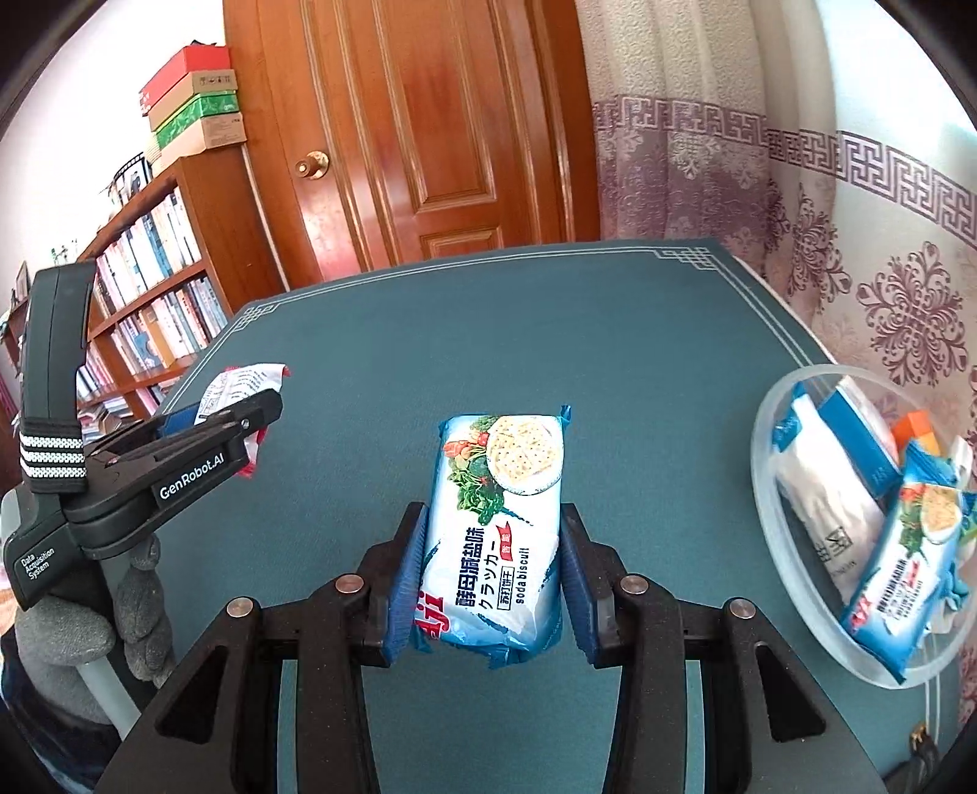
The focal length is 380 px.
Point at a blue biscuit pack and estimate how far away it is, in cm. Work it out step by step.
Location: (501, 525)
Edge pixels: (426, 532), (558, 537)
Span in pixels = sqrt((558 - 426)**2 + (537 - 532)**2) = 132 px
Real span ~ 3.8 cm
Distance = focal length * real span / span in pixels = 380 * 3.8 / 132 = 10.9 cm
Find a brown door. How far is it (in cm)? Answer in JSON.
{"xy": [427, 123], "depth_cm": 62.9}
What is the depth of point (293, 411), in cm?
30.3
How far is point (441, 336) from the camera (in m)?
0.347
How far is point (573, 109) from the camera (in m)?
0.596
